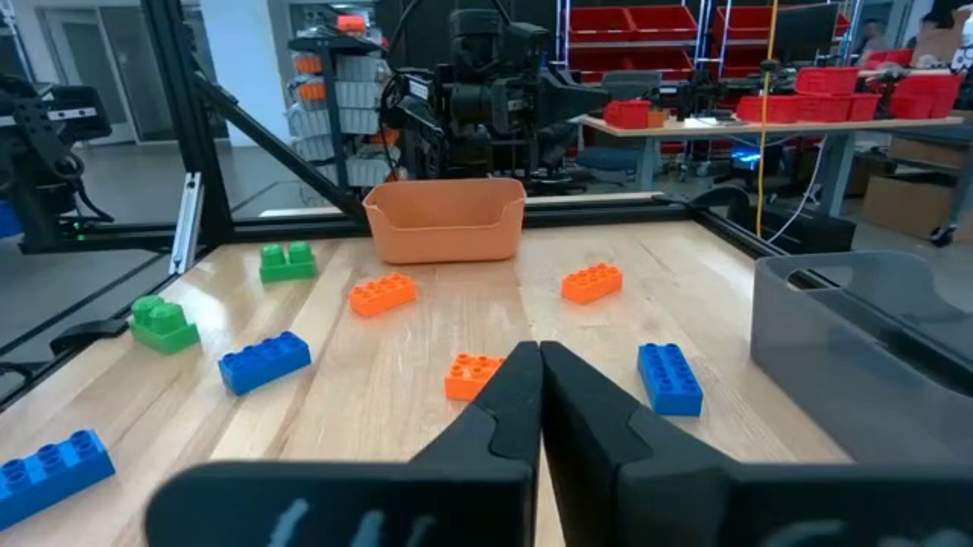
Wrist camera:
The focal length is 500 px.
For someone facing the lens head-on, which arm, left or right, would have to reach across their body to touch the blue block seen at (41, 477)?
Left
In pixel coordinates where y counts downward from the top row, which of the blue block seen at (41, 477) or the orange block seen at (589, 283) has the smaller y value?
The orange block
If the gripper always grabs whichever remaining object is closest to the camera, would it grab the orange block seen at (589, 283) later than the blue block seen at (41, 477)?
Yes
If the photo were a map with north at the top, would the orange block seen at (589, 283) be south of the blue block seen at (41, 477)?
No
Would lifting the blue block seen at (41, 477) straight up in the picture leave it on the left side of the image?
Yes
